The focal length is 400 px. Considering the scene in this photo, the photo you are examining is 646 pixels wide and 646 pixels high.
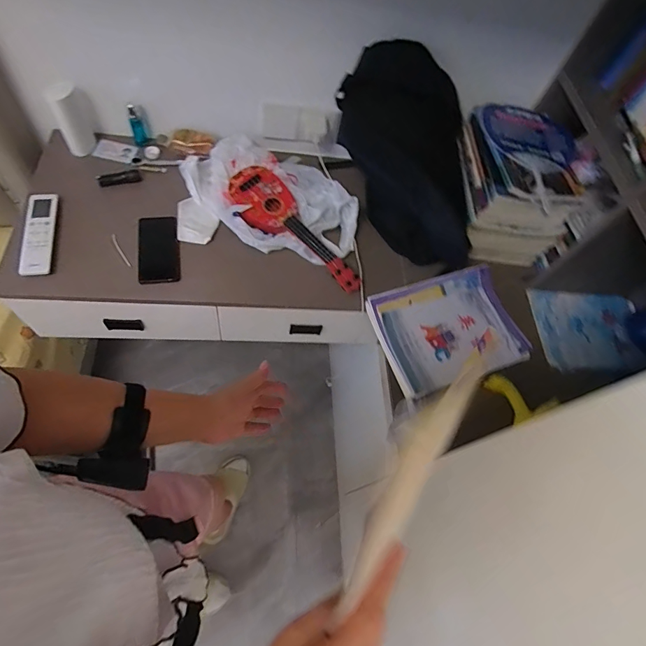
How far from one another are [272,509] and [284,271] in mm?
888

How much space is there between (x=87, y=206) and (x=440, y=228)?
29.54 inches

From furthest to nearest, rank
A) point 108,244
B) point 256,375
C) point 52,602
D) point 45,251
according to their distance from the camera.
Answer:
point 108,244 → point 45,251 → point 256,375 → point 52,602

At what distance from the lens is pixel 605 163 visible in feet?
2.694

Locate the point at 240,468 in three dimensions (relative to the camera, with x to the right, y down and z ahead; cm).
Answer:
(-27.5, 48.2, 131.8)

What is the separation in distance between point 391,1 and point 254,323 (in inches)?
25.39

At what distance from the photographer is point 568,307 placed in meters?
0.926

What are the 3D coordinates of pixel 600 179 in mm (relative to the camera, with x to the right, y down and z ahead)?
(586, -304, 838)

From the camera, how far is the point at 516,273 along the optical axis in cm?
97.2

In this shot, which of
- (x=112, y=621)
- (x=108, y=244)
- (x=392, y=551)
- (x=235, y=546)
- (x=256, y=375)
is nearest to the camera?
(x=112, y=621)

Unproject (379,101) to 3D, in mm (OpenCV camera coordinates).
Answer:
(107, -416, 744)

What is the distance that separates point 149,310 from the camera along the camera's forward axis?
2.594ft

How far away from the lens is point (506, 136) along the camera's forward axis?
0.872 meters

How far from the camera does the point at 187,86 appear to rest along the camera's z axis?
2.810 feet

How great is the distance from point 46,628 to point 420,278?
815 millimetres

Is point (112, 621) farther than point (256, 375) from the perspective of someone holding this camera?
No

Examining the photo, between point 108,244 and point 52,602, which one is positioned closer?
point 52,602

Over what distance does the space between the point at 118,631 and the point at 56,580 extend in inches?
1.96

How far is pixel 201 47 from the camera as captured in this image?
0.798 metres

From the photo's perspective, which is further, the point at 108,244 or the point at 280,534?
the point at 280,534

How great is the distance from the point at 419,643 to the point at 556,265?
0.751 m

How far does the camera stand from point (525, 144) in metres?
0.872

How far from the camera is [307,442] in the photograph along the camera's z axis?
58.52 inches
